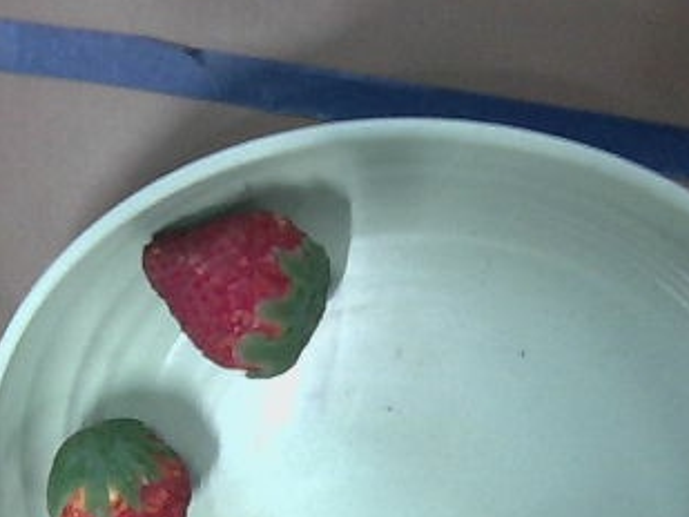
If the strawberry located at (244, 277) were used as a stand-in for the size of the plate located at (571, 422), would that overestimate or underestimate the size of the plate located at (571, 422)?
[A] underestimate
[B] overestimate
[A] underestimate
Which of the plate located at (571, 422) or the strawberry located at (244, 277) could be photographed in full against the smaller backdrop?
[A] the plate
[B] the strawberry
[B] the strawberry
